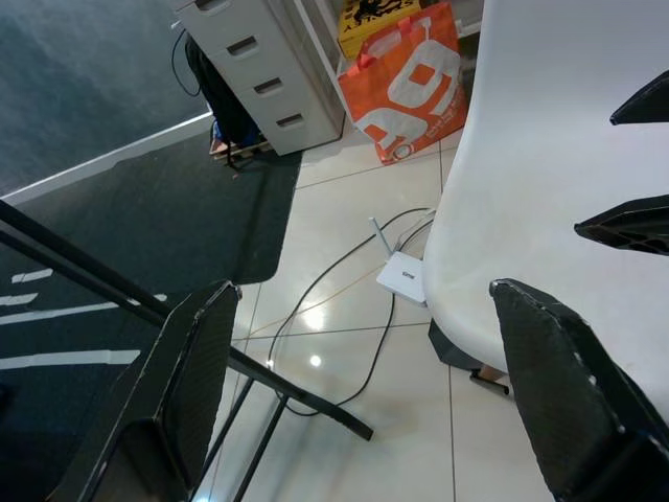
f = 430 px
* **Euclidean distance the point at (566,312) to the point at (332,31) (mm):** 1446
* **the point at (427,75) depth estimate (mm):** 1088
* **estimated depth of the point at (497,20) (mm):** 573
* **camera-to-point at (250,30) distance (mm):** 1123
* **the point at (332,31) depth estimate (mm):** 1347
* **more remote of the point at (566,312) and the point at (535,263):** point at (535,263)
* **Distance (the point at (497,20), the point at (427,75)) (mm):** 532
